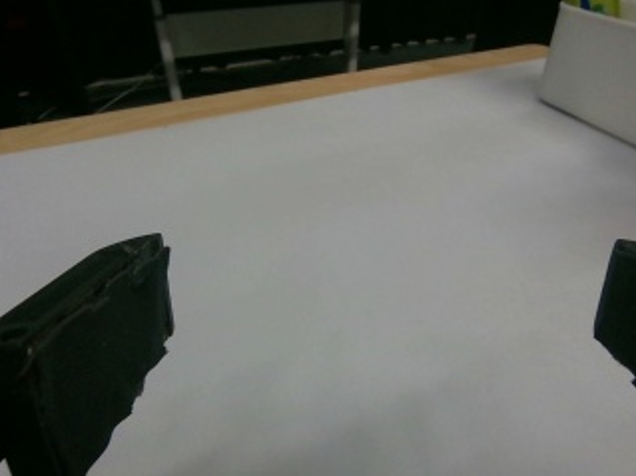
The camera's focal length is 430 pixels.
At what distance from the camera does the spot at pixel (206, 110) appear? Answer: around 472 millimeters
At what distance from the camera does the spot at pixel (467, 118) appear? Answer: around 418 millimeters
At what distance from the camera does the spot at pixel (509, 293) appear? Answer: around 246 millimeters
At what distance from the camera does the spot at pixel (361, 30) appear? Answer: around 2381 millimeters
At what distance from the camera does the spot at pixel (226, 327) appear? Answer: around 229 millimeters
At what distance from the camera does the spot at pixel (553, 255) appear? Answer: around 270 millimeters
